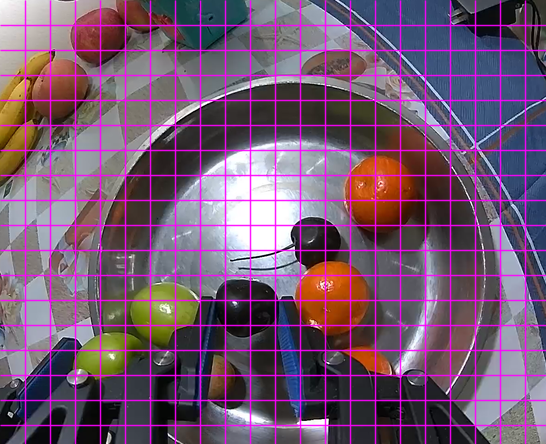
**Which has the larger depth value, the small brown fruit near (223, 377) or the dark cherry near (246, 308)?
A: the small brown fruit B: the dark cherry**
A

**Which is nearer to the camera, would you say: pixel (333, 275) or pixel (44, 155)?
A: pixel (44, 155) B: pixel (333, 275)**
B

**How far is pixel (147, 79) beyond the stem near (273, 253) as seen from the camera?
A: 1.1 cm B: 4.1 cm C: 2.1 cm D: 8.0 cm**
D

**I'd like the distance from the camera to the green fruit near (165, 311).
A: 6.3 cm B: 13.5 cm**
B

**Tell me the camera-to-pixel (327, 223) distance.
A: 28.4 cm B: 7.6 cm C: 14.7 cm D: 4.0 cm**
C

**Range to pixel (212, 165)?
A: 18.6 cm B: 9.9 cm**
A

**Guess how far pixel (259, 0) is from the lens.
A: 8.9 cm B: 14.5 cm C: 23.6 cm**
C

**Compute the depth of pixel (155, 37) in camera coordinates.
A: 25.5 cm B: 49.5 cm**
A

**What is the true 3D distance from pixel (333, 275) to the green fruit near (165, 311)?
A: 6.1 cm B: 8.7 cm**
B

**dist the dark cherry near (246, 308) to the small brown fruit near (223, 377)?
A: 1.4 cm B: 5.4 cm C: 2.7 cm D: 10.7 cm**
B

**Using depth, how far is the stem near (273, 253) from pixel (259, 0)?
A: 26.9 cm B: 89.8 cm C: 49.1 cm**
A

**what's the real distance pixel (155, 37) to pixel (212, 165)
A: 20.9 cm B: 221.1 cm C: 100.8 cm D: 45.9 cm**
A

